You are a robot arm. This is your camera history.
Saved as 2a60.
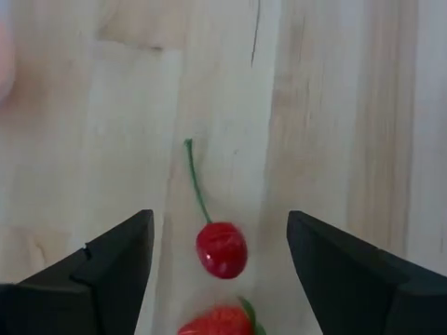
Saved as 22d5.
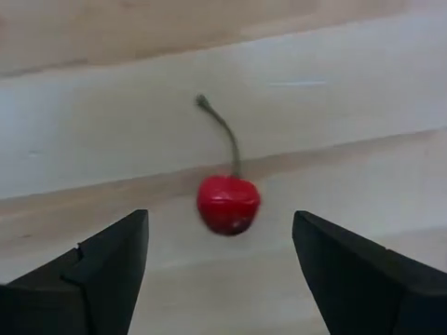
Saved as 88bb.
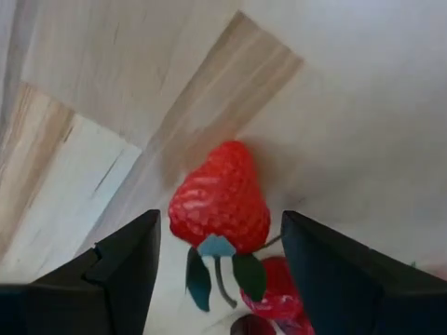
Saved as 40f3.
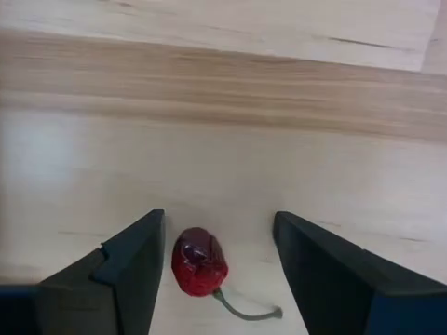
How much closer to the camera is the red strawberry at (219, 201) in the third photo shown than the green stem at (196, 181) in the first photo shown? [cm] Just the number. 5.6
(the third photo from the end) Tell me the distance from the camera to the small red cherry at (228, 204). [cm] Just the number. 12.0
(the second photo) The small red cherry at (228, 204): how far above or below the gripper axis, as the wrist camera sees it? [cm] up: 0.2
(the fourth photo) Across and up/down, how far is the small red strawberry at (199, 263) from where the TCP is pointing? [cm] left: 0.9, down: 1.0
